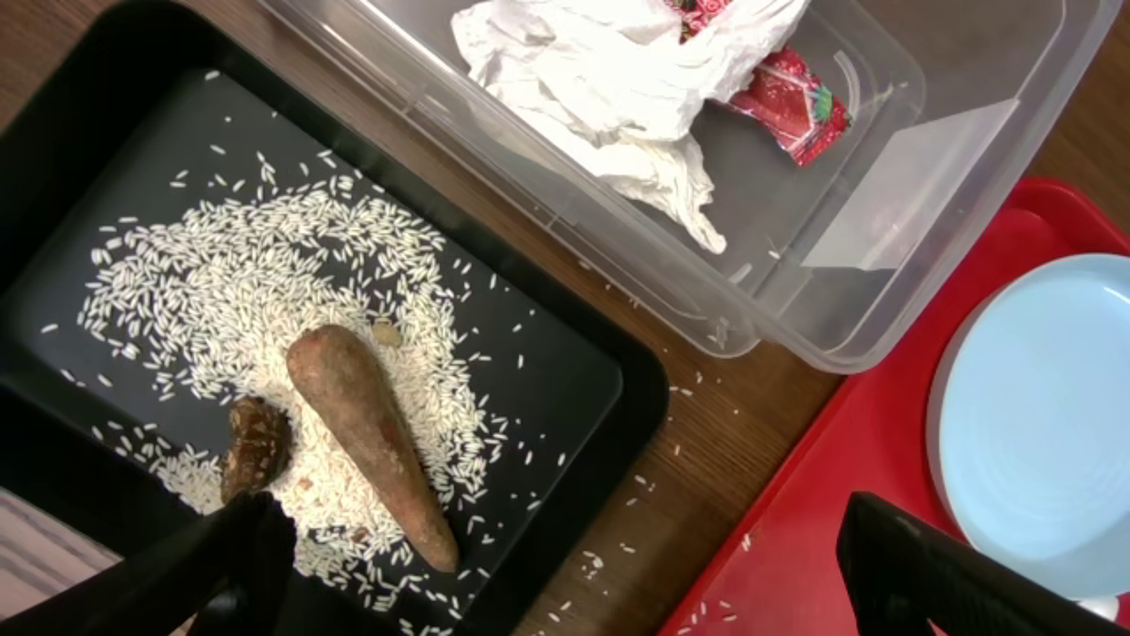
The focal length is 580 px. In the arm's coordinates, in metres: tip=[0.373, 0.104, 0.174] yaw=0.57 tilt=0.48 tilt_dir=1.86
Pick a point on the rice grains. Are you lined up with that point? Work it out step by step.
Rice grains: at (232, 302)
Spot straight below the gripper: (509, 389)
Error right in the picture ≈ -0.124 m
Error up in the picture ≈ 0.039 m
Picture right, in the arm's axes = (cos(yaw), sin(yaw)) = (cos(0.57), sin(0.57)) = (0.842, 0.540)
Picture up, in the arm's axes = (-sin(yaw), cos(yaw)) = (-0.540, 0.842)
Move = error right · picture right + error up · picture up = -0.124 · (0.842, 0.540) + 0.039 · (-0.540, 0.842) = (-0.125, -0.034) m
Goal = tip + move = (0.373, 0.104) + (-0.125, -0.034) = (0.248, 0.070) m
Length of the move = √((-0.125)² + (-0.034)²) = 0.130 m
Lined up (within 0.02 m)? 0.130 ≥ 0.02, so no
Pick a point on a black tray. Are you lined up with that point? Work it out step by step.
Black tray: at (583, 382)
Spot straight below the gripper: (509, 389)
Error right in the picture ≈ 0.036 m
Error up in the picture ≈ 0.003 m
Picture right, in the arm's axes = (cos(yaw), sin(yaw)) = (cos(0.57), sin(0.57)) = (0.842, 0.540)
Picture up, in the arm's axes = (-sin(yaw), cos(yaw)) = (-0.540, 0.842)
Move = error right · picture right + error up · picture up = 0.036 · (0.842, 0.540) + 0.003 · (-0.540, 0.842) = (0.029, 0.022) m
Goal = tip + move = (0.373, 0.104) + (0.029, 0.022) = (0.402, 0.126) m
Length of the move = √(0.029² + 0.022²) = 0.036 m
Lined up (within 0.02 m)? 0.036 ≥ 0.02, so no
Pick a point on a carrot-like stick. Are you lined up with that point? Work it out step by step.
Carrot-like stick: at (382, 440)
Spot straight below the gripper: (509, 389)
Error right in the picture ≈ -0.055 m
Error up in the picture ≈ -0.018 m
Picture right, in the arm's axes = (cos(yaw), sin(yaw)) = (cos(0.57), sin(0.57)) = (0.842, 0.540)
Picture up, in the arm's axes = (-sin(yaw), cos(yaw)) = (-0.540, 0.842)
Move = error right · picture right + error up · picture up = -0.055 · (0.842, 0.540) + (-0.018) · (-0.540, 0.842) = (-0.037, -0.045) m
Goal = tip + move = (0.373, 0.104) + (-0.037, -0.045) = (0.336, 0.059) m
Length of the move = √((-0.037)² + (-0.045)²) = 0.058 m
Lined up (within 0.02 m)? 0.058 ≥ 0.02, so no
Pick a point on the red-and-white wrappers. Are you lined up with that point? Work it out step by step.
Red-and-white wrappers: at (788, 89)
Spot straight below the gripper: (509, 389)
Error right in the picture ≈ 0.130 m
Error up in the picture ≈ 0.145 m
Picture right, in the arm's axes = (cos(yaw), sin(yaw)) = (cos(0.57), sin(0.57)) = (0.842, 0.540)
Picture up, in the arm's axes = (-sin(yaw), cos(yaw)) = (-0.540, 0.842)
Move = error right · picture right + error up · picture up = 0.130 · (0.842, 0.540) + 0.145 · (-0.540, 0.842) = (0.031, 0.192) m
Goal = tip + move = (0.373, 0.104) + (0.031, 0.192) = (0.404, 0.296) m
Length of the move = √(0.031² + 0.192²) = 0.194 m
Lined up (within 0.02 m)? 0.194 ≥ 0.02, so no
